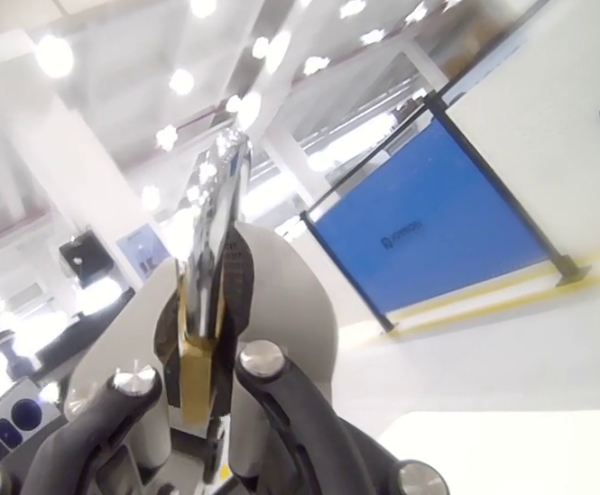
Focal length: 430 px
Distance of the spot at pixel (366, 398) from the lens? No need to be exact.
285 centimetres
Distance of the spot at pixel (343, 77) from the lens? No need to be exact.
760 centimetres
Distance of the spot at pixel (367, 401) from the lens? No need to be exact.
278 centimetres
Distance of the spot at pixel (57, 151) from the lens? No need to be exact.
284 centimetres
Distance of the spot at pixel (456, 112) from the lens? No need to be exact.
244 centimetres
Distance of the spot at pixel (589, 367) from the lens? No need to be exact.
170 centimetres
